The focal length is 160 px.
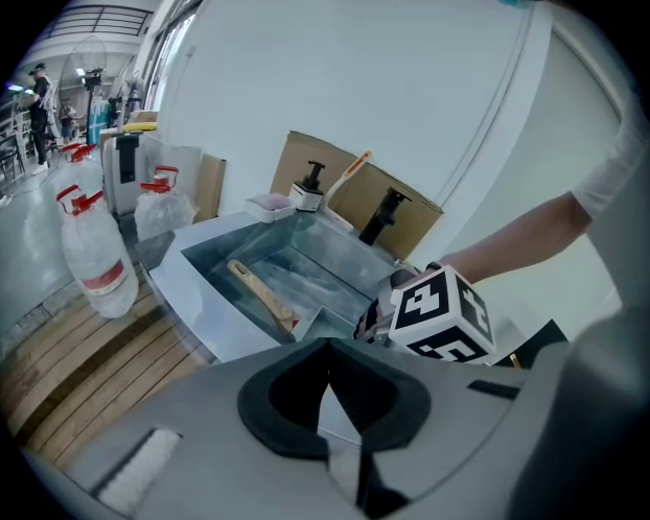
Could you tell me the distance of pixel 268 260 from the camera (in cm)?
42.0

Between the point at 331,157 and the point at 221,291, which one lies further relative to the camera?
the point at 331,157

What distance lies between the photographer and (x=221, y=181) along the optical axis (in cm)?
72.6

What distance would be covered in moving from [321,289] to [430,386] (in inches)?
15.28

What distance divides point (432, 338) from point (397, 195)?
365mm

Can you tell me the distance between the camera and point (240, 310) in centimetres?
27.3

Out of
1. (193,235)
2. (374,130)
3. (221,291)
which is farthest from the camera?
(374,130)

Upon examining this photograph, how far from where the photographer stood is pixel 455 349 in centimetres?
9.7

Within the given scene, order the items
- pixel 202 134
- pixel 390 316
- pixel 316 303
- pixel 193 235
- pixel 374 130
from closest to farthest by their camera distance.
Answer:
pixel 390 316 → pixel 193 235 → pixel 316 303 → pixel 374 130 → pixel 202 134

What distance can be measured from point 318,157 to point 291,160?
117 mm

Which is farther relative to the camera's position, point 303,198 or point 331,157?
point 331,157

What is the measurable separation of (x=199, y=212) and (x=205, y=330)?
104.1 centimetres

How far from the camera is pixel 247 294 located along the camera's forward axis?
30.7cm

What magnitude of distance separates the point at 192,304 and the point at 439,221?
62.9cm

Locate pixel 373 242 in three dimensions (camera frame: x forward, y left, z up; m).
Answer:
(0.466, -0.147, 0.053)

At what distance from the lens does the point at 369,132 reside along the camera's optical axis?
428 millimetres

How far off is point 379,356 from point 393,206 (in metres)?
0.40

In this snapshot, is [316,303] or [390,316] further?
[316,303]

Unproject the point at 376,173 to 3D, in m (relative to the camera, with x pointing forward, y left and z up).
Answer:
(0.456, -0.165, 0.276)

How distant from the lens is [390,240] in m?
0.52

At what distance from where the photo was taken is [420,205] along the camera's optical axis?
1.443ft

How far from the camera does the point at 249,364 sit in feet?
0.21

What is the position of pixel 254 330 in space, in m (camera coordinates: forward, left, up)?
(0.146, 0.072, -0.073)
